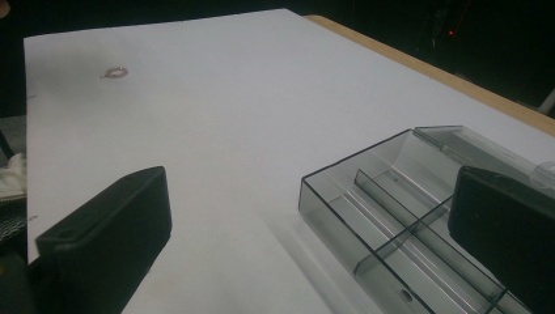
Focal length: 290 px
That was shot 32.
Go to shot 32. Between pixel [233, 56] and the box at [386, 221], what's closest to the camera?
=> The box at [386, 221].
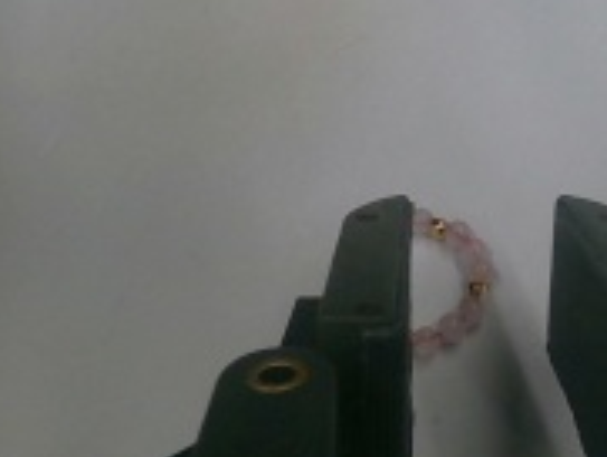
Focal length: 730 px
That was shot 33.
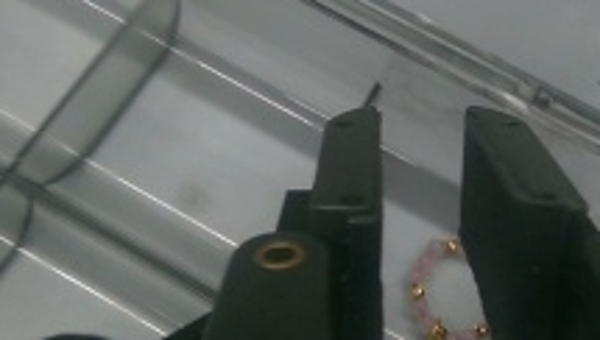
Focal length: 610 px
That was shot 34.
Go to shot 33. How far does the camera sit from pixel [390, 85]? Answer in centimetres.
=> The depth is 15.3 cm.
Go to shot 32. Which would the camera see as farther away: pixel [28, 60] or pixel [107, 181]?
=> I think pixel [28, 60].
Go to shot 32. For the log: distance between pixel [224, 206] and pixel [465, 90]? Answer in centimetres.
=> It's about 42.4 cm.
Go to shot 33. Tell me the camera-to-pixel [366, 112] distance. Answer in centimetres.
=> The camera is 15.1 cm from pixel [366, 112].
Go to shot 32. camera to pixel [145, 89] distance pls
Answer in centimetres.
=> The camera is 35.9 cm from pixel [145, 89].
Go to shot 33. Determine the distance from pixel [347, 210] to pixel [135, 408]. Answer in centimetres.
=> Roughly 5.0 cm.
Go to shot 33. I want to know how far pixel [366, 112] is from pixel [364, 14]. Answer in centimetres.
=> ~3.1 cm
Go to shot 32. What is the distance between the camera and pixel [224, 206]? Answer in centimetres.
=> Estimated at 22.9 cm.
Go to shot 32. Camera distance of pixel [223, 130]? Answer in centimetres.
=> About 30.5 cm from the camera.
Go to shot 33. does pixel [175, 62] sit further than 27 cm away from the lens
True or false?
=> false
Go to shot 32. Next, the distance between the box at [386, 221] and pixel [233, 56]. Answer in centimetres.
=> That's roughly 34.8 cm.
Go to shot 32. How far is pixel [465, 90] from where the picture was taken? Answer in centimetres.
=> About 44.3 cm.
